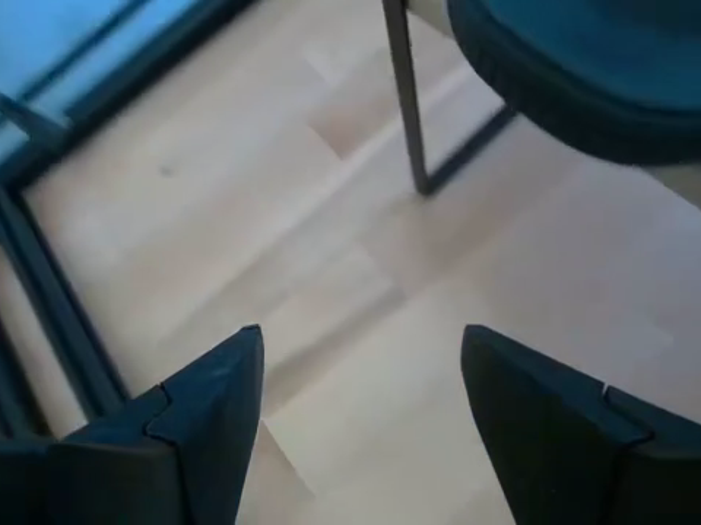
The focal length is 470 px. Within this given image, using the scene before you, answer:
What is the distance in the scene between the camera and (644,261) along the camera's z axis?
246 mm

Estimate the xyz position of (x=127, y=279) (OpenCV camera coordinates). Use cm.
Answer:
(-14.4, 1.1, 29.3)

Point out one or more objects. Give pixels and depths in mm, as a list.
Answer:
- black shelf leg (412,96): 186 mm

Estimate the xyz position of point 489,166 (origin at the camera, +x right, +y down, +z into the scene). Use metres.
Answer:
(0.077, -0.054, 0.272)

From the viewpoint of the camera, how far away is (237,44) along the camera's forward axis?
326 mm

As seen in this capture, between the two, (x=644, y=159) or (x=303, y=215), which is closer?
(x=644, y=159)

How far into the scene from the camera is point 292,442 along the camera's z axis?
0.249m

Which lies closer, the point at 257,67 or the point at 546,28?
the point at 546,28

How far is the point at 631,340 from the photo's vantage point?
0.237 metres

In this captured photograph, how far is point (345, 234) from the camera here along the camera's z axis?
0.906ft

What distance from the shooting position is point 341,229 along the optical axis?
27.7cm

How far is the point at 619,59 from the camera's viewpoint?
0.093 m

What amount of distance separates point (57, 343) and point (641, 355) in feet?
1.038

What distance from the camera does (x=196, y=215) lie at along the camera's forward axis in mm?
297

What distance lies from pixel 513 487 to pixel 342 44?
293mm

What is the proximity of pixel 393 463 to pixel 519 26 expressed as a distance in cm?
20.7

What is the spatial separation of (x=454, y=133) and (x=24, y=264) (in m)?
0.284

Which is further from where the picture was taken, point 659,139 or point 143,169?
point 143,169
